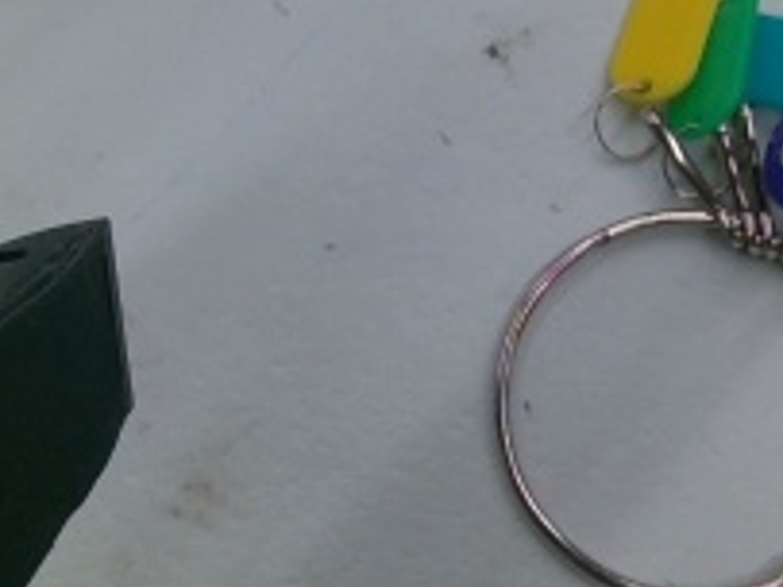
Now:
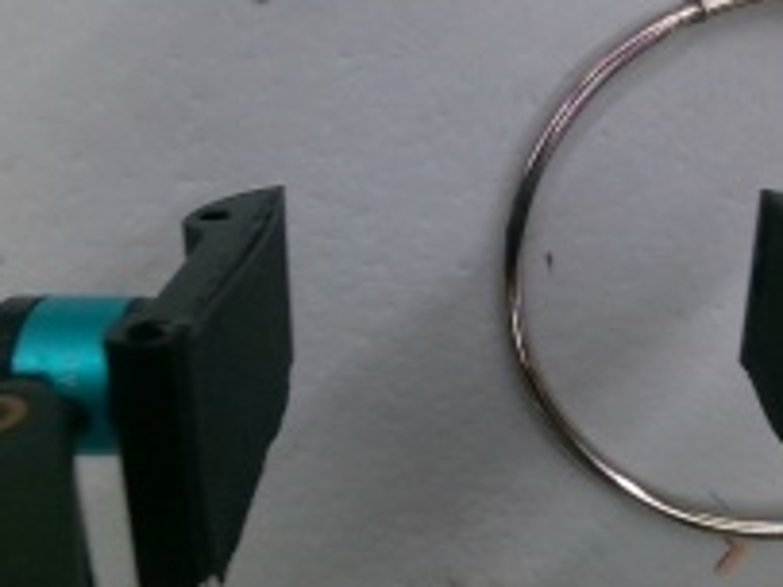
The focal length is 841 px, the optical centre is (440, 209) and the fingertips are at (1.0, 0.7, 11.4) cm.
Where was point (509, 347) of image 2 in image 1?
[506, 471]
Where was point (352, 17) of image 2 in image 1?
[387, 254]
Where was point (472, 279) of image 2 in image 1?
[474, 423]
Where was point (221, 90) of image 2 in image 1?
[304, 304]
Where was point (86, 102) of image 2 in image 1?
[214, 316]
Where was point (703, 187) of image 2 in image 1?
[625, 350]
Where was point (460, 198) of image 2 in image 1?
[462, 367]
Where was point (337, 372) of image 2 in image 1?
[382, 498]
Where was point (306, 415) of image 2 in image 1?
[359, 533]
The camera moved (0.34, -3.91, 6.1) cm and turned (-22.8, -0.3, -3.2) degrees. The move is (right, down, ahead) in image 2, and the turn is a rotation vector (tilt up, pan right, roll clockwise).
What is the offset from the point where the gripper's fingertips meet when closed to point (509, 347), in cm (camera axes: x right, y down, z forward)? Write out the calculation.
In image 1: (506, 471)
Lens distortion: small
Corrected for the turn = (506, 471) rotated by (22.8, 0.3, 3.2) degrees = (503, 132)
Shift in y = 132 − 347 = -215 px
Pixels from centre = 132 − 209 = -77 px
Depth = (focal length × move down − pixels from centre × move ahead) / shift = (841 × (-3.91) − (-77) × 6.1) / (-215) = (-3288.31 − (-469.7)) / (-215) = -2818.61 / (-215) = 13.1 cm
Right of the camera = (x − centre x) × depth / focal length = (509 − 440) × 13.1 / 841 = 1.1 cm
Down from the camera = (y − centre y) × depth / focal length = (347 − 209) × 13.1 / 841 = 2.1 cm
From the fingertips = (right, down, depth) − fingertips = (1.1, 2.1, 13.1) − (1.0, 0.7, 11.4) = (0.1, 1.4, 1.7) cm
Between the fingers? no
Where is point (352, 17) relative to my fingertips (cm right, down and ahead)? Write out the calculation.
In image 1: (387, 254)
Lens distortion: small
Corrected for the turn = (387, 254) rotated by (22.8, 0.3, 3.2) degrees = (396, -96)
Shift in y = -96 − 17 = -113 px
Pixels from centre = -96 − 209 = -305 px
Depth = (focal length × move down − pixels from centre × move ahead) / shift = (841 × (-3.91) − (-305) × 6.1) / (-113) = (-3288.31 − (-1860.5)) / (-113) = -1427.81 / (-113) = 12.6 cm
Right of the camera = (x − centre x) × depth / focal length = (352 − 440) × 12.6 / 841 = -1.3 cm
Down from the camera = (y − centre y) × depth / focal length = (17 − 209) × 12.6 / 841 = -2.9 cm
From the fingertips = (right, down, depth) − fingertips = (-1.3, -2.9, 12.6) − (1.0, 0.7, 11.4) = (-2.3, -3.6, 1.2) cm
Between the fingers? no
